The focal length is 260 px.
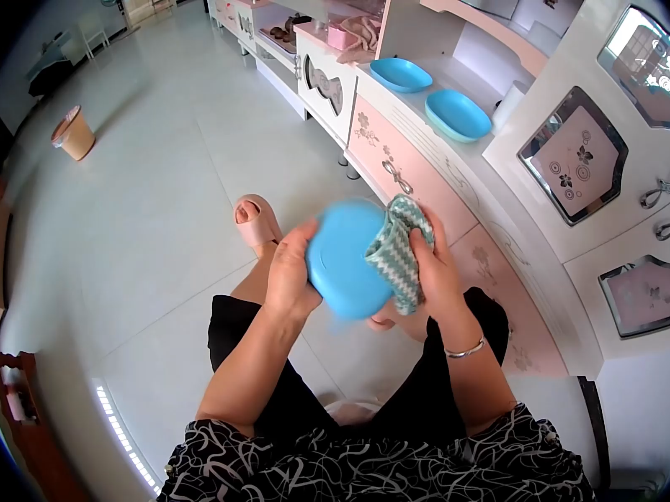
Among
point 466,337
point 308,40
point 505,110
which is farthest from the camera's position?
point 308,40

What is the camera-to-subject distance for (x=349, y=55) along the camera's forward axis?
463mm

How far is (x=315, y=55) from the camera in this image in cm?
60.4

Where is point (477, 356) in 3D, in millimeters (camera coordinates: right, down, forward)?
(163, 122, 245)

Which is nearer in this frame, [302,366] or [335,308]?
[335,308]

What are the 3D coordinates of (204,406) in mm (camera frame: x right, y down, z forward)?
(-163, 189, 243)

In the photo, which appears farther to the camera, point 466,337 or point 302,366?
point 302,366

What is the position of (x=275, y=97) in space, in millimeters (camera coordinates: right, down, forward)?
(-282, -698, 1000)

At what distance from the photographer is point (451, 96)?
40.7cm

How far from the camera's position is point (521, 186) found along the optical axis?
373 mm

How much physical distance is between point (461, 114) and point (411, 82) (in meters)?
0.13

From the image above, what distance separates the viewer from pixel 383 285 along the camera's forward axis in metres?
0.28

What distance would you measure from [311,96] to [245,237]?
0.55m

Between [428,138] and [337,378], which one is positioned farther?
[337,378]

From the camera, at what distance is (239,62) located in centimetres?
112.1

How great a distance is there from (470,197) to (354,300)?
325mm

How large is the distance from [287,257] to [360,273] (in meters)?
0.08

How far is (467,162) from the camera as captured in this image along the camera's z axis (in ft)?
1.29

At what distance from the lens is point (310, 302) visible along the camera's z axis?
27.8 cm

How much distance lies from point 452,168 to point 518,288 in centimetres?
28.3

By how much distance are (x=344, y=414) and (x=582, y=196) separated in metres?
0.60

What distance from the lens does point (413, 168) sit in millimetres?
548

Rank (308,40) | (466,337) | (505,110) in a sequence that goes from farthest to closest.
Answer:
(308,40) → (505,110) → (466,337)
